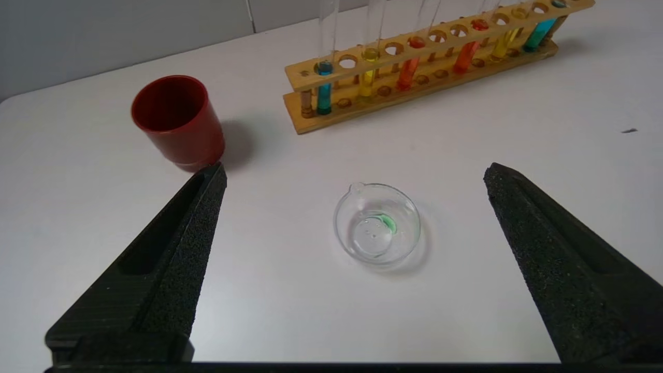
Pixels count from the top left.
**Question:** the camera and the point at (x=185, y=264) more than 4cm apart?
**Answer:** yes

**Question:** Does the point at (x=464, y=43) sit beyond the 18cm mark from the camera?
**Answer:** yes

**Question:** Guess how far the point at (x=262, y=285) is from the lens. Report lengths in cm. Roughly is fine. Leave out the unit.
**Answer:** 35

